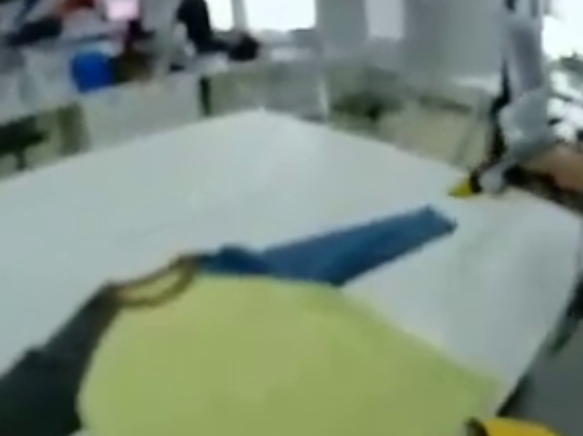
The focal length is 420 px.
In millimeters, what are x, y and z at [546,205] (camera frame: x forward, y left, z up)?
(789, -554, 36)

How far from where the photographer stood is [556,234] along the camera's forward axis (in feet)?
2.24

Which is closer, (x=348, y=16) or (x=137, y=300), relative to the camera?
(x=137, y=300)

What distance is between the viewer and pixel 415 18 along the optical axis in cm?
486.8

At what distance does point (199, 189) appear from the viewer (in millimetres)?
856

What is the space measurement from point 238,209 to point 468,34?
16.106 feet

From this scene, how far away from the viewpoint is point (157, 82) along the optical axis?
248.8cm

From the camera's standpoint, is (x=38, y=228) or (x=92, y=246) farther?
(x=38, y=228)

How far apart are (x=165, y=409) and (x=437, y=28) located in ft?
17.92

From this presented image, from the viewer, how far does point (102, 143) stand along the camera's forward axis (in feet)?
7.79

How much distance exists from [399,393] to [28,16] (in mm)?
6779

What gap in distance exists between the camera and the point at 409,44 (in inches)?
200.02

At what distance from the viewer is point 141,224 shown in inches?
28.20

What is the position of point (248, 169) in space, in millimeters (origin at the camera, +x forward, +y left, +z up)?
(952, 95, 111)

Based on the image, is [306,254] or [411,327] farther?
[306,254]

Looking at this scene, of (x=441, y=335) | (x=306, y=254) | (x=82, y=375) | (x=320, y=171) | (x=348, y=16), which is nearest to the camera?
(x=82, y=375)

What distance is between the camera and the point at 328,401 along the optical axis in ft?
1.25

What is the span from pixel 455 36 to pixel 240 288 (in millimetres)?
5167

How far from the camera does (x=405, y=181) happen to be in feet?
2.91

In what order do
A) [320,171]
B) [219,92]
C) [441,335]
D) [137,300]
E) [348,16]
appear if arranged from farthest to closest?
1. [348,16]
2. [219,92]
3. [320,171]
4. [137,300]
5. [441,335]

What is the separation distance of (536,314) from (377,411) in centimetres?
28.6

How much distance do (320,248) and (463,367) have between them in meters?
0.29

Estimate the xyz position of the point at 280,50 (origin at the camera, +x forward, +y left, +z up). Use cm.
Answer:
(335.5, 5.2, 140.4)
